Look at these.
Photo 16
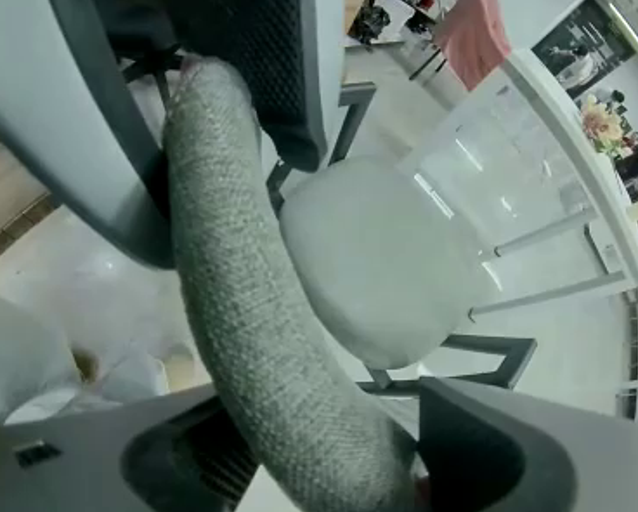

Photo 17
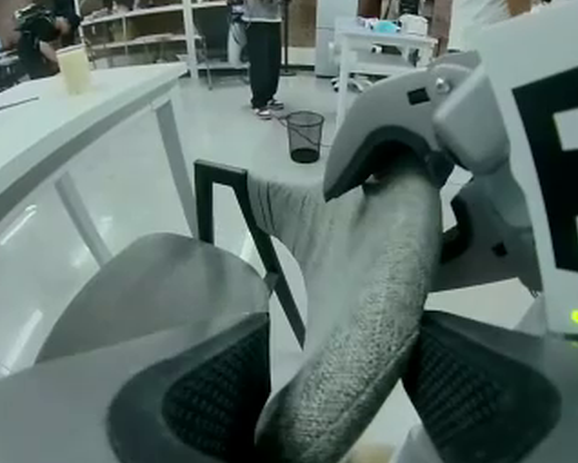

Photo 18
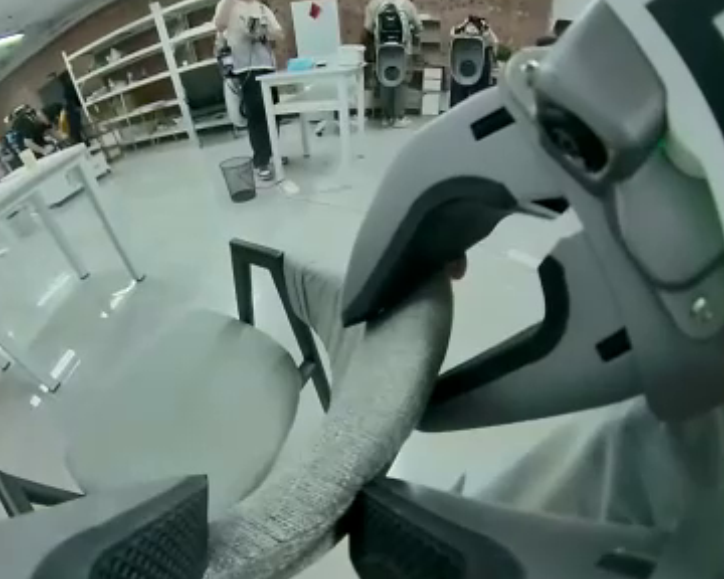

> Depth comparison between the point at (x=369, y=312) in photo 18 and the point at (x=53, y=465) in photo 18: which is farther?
point at (x=53, y=465) in photo 18
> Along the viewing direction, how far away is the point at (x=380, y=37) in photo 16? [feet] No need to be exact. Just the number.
4
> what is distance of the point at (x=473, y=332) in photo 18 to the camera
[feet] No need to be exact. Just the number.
4
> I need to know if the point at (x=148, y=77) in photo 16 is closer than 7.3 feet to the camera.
Yes.
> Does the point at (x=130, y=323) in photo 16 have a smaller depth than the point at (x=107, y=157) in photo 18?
Yes.
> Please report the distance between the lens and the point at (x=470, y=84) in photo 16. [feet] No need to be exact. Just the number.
5
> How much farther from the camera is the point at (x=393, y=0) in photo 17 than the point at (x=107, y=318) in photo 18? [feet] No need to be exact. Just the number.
4
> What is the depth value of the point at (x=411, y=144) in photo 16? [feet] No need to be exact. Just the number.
5
